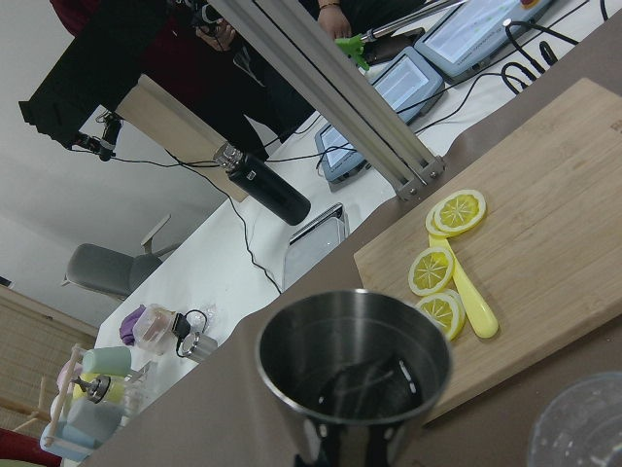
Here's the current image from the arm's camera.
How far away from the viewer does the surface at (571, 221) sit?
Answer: 0.401 metres.
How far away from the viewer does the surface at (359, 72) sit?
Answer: 0.489 metres.
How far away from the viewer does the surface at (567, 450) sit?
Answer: 0.165 metres.
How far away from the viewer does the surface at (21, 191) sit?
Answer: 2.462 metres.
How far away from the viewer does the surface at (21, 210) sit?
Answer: 2.522 metres.
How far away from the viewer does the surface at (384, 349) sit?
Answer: 0.196 metres.
